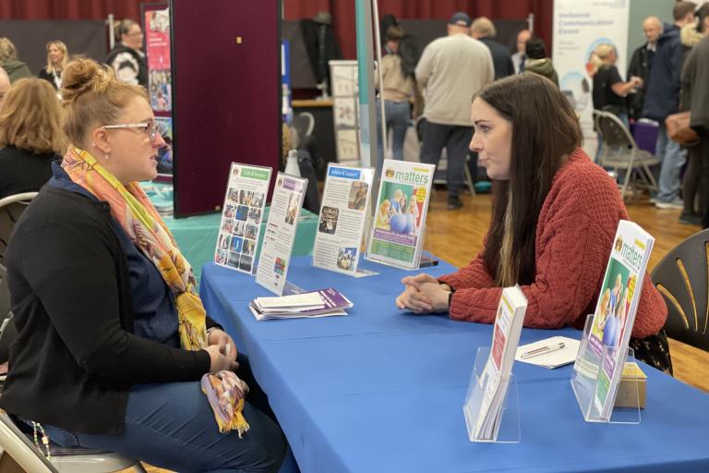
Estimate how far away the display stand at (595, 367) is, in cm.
138.4
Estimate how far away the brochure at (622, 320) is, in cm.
132.2
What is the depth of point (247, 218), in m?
2.551
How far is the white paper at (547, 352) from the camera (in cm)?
166.9
